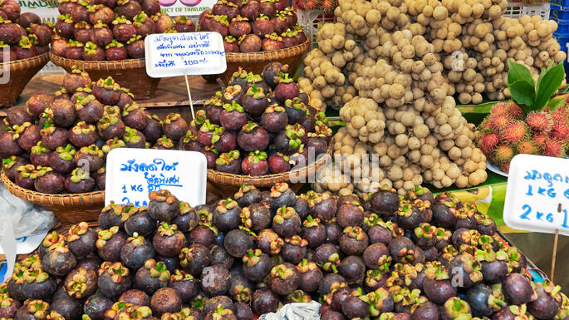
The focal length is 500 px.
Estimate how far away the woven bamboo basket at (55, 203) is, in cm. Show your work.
Edge pixels: (1, 183), (105, 202)
Physical size: about 37.3 cm
Apparent size = sqrt((105 - 1)^2 + (202 - 183)^2) = 106 px
Depth = focal length * physical size / apparent size = 500 * 37.3 / 106 = 175.9 cm
